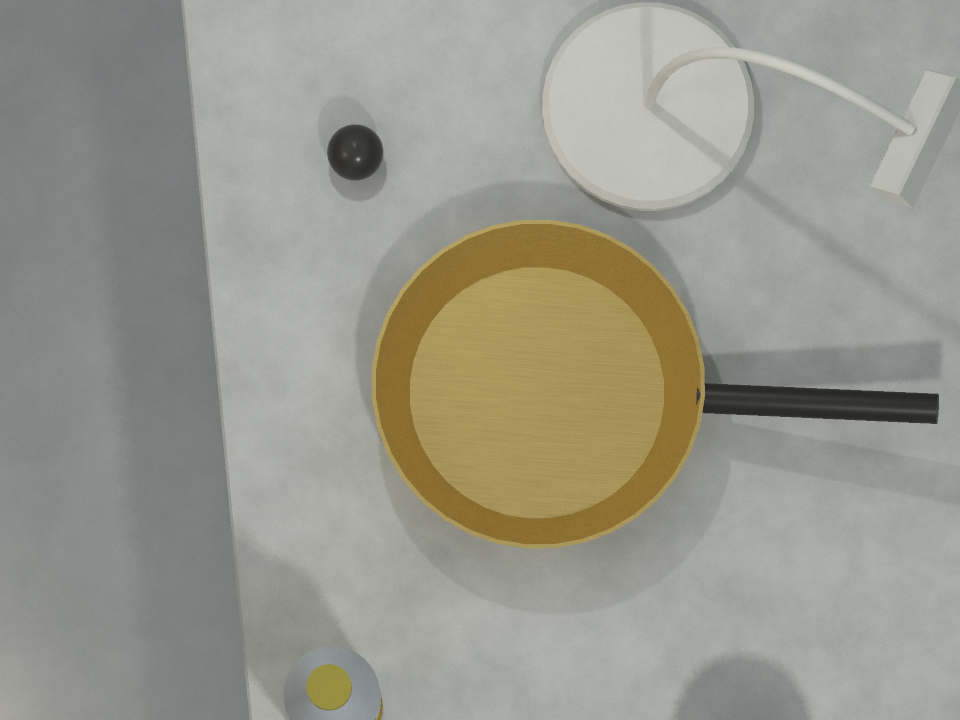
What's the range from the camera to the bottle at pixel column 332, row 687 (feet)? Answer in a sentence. Measured from the camera, the bottle at pixel column 332, row 687 is 8.3 ft away.
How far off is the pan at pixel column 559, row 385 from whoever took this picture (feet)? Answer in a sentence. The depth at the pan at pixel column 559, row 385 is 9.1 ft.
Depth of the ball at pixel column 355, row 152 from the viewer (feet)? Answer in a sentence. The image puts the ball at pixel column 355, row 152 at a depth of 9.1 ft.
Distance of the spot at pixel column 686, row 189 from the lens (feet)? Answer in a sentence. The camera sees the spot at pixel column 686, row 189 at a depth of 9.1 ft.
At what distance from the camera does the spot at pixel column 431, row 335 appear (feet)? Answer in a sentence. From the lens, the spot at pixel column 431, row 335 is about 9.1 ft away.
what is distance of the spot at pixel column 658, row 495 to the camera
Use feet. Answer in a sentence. In camera coordinates, the spot at pixel column 658, row 495 has a depth of 8.9 ft.
